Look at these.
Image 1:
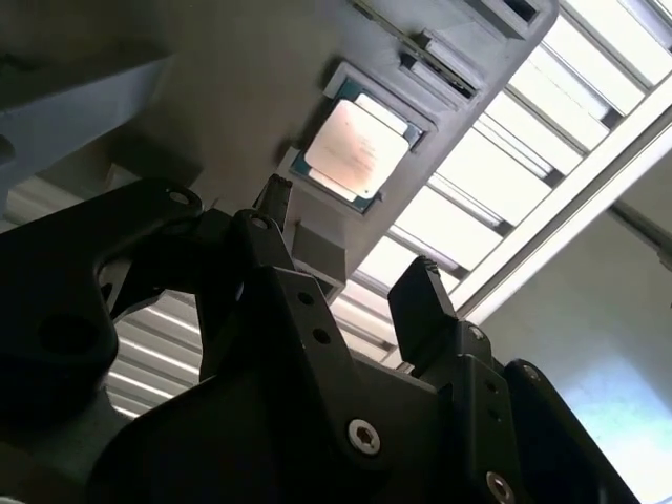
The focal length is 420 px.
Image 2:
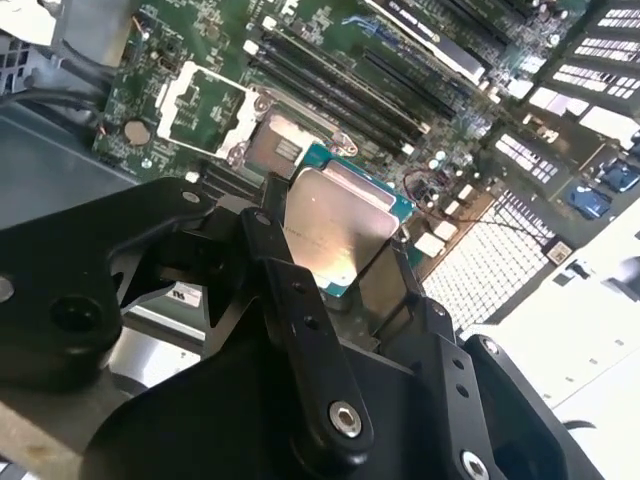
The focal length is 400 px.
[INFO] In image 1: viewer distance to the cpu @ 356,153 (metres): 0.207
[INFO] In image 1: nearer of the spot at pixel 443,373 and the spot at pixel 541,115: spot at pixel 443,373
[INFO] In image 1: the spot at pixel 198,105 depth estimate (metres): 0.208
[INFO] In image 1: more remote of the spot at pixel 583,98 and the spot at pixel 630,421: spot at pixel 630,421
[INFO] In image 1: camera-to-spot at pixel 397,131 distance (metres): 0.204
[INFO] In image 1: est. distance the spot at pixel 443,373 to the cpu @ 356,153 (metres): 0.132
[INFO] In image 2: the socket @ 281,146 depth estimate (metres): 0.335
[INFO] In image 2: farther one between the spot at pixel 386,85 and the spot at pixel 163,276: spot at pixel 386,85
